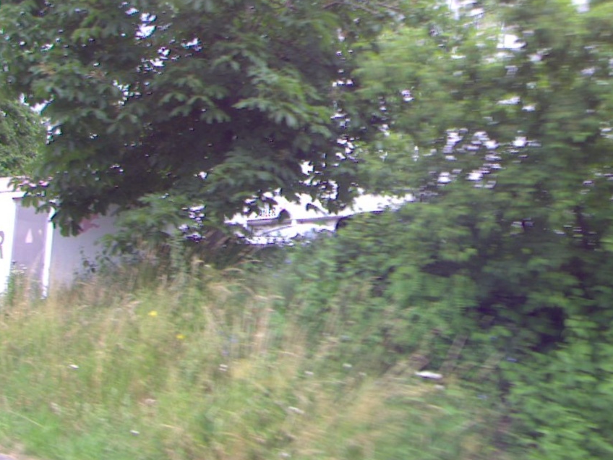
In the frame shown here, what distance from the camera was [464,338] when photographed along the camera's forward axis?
246 inches

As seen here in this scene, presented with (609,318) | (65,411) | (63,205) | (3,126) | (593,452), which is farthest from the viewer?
(3,126)

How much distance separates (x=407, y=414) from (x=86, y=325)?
16.1ft

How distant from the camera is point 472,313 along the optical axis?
19.6ft

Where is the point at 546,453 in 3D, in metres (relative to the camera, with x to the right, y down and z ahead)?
(1.76, 1.56, 4.92)

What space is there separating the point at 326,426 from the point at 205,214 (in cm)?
484

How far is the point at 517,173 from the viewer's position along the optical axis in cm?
543

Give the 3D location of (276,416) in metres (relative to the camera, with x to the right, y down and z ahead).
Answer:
(-0.21, 1.27, 5.02)

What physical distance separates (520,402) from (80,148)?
20.2 ft

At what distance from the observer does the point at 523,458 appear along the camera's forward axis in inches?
194

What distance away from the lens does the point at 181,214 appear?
8.64 metres

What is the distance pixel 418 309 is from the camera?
19.1 feet

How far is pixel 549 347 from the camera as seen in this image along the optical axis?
6.17 meters

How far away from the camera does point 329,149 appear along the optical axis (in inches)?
395

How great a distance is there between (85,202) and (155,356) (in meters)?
5.06

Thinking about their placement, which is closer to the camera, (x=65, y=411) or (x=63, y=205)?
(x=65, y=411)

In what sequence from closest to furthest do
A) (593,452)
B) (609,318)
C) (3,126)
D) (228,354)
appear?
(593,452) < (609,318) < (228,354) < (3,126)

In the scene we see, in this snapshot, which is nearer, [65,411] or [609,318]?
[609,318]

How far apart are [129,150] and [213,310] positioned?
354 cm

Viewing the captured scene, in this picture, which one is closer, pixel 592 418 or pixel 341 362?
pixel 592 418

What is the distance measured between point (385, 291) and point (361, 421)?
2.21 metres

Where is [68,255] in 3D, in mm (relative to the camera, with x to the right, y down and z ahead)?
(-3942, 458, 12600)

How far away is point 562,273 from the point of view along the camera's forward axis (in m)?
6.33
